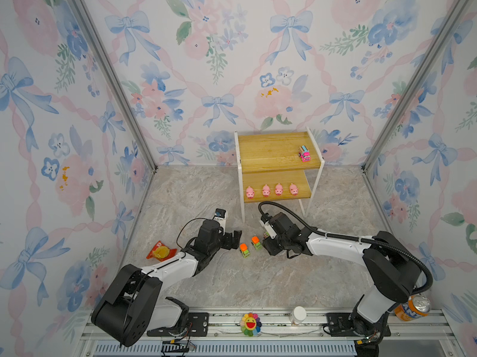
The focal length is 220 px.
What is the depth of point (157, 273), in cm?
49.3
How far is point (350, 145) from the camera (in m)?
1.150
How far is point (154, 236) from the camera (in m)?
0.967
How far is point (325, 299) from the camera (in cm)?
80.8
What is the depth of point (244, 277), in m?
0.859
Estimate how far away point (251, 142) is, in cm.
84.7
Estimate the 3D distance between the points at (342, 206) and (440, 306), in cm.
48.9
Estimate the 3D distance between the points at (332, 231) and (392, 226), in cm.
32.2
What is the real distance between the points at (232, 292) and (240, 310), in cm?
6.5
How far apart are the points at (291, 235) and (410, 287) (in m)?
0.322
